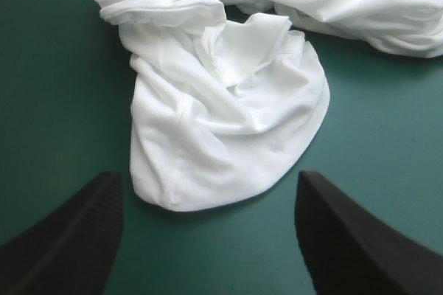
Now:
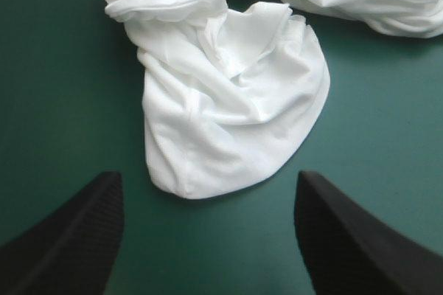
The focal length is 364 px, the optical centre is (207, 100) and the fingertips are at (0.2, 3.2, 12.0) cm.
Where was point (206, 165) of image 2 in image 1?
[196, 175]
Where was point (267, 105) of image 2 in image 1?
[264, 116]
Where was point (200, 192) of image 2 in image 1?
[188, 204]
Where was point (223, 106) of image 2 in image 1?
[217, 114]
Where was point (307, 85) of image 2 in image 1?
[306, 96]
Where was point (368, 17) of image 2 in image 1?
[369, 34]
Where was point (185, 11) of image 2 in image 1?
[182, 16]
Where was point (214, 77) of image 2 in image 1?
[208, 83]
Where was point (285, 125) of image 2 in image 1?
[283, 137]
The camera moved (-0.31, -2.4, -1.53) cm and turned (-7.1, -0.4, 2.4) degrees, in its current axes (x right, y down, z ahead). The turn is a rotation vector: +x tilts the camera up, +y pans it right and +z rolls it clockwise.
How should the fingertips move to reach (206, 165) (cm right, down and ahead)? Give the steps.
Match in image 1: (196, 175)
Lens distortion: small
With the camera's turn undone = (196, 175) rotated by (7.1, 0.4, -2.4) degrees = (201, 129)
Shift in y = 129 - 165 = -36 px
Pixels from centre = 129 - 100 = 29 px
Depth = (focal length * move down - pixels from centre * move ahead) / shift = (364 * (-2.4) - 29 * (-1.53)) / (-36) = (-873.6 - (-44.37)) / (-36) = -829.23 / (-36) = 23.0 cm
Right of the camera = (x - centre x) * depth / focal length = (206 - 207) * 23.0 / 364 = -0.1 cm
Down from the camera = (y - centre y) * depth / focal length = (165 - 100) * 23.0 / 364 = 4.1 cm
From the fingertips = (right, down, depth) - fingertips = (-0.1, 4.1, 23.0) - (0.2, 3.2, 12.0) = (-0.3, 0.9, 11.0) cm
Would the fingertips close on that exact spot? no
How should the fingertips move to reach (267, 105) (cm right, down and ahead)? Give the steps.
Match in image 1: (264, 116)
Lens distortion: small
With the camera's turn undone = (264, 116) rotated by (7.1, 0.4, -2.4) degrees = (266, 68)
Shift in y = 68 - 105 = -37 px
Pixels from centre = 68 - 100 = -32 px
Depth = (focal length * move down - pixels from centre * move ahead) / shift = (364 * (-2.4) - (-32) * (-1.53)) / (-37) = (-873.6 - 48.96) / (-37) = -922.56 / (-37) = 24.9 cm
Right of the camera = (x - centre x) * depth / focal length = (267 - 207) * 24.9 / 364 = 4.1 cm
Down from the camera = (y - centre y) * depth / focal length = (105 - 100) * 24.9 / 364 = 0.3 cm
From the fingertips = (right, down, depth) - fingertips = (4.1, 0.3, 24.9) - (0.2, 3.2, 12.0) = (3.9, -2.9, 12.9) cm
Would the fingertips close on that exact spot? no
